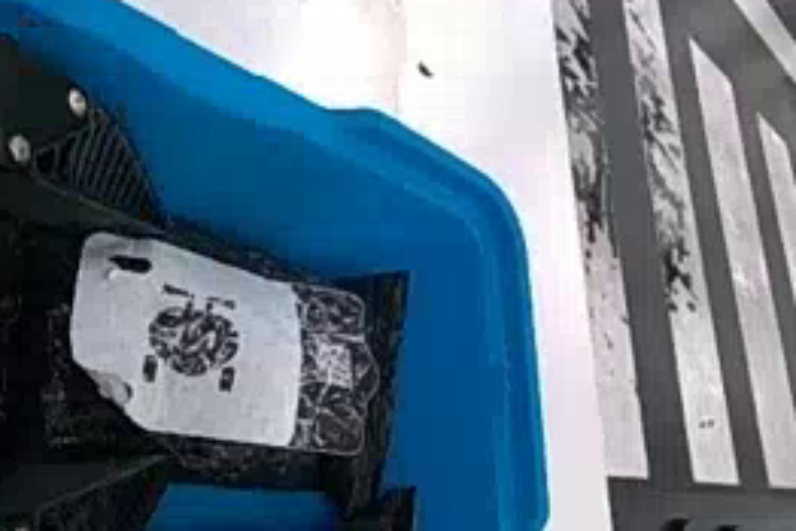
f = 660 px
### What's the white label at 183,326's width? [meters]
0.066 meters

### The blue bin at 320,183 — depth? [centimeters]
20.4 centimeters

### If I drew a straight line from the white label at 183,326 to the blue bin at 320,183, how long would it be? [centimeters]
6.1 centimeters

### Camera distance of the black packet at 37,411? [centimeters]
16.6 centimeters

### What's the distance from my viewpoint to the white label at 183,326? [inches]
7.1 inches

